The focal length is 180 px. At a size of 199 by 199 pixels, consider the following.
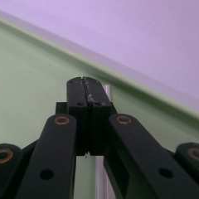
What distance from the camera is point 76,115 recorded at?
3.13 inches

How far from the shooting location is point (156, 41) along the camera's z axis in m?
0.113

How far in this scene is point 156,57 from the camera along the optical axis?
4.35 inches

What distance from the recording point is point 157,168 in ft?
0.180

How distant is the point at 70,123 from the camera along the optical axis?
0.238 ft

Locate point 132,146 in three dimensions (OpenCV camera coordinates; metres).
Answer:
(0.011, 0.016, 0.063)

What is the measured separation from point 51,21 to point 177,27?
87 mm

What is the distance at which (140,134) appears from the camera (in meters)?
0.070

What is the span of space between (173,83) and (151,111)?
2.0 cm

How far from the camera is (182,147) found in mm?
67

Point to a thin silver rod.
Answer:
(108, 92)

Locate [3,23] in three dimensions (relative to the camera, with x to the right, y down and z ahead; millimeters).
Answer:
(-76, -61, 134)

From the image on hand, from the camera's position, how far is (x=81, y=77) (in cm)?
11.6

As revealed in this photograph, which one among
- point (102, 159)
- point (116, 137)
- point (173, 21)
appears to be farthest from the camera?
point (173, 21)

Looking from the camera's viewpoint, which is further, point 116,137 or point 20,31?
point 20,31

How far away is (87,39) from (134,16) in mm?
33

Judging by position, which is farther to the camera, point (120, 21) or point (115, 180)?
point (120, 21)

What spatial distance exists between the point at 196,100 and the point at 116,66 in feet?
0.150
